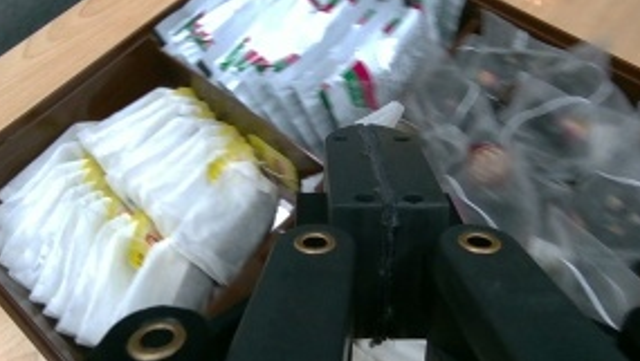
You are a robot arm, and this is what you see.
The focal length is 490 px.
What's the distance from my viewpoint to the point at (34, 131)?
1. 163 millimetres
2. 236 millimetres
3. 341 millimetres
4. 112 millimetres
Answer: 2.
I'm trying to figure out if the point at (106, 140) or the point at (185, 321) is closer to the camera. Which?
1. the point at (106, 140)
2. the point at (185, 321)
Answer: 2.
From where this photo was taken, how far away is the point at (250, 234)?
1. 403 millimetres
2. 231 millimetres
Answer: 2.
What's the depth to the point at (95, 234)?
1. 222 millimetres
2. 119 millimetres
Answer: 1.
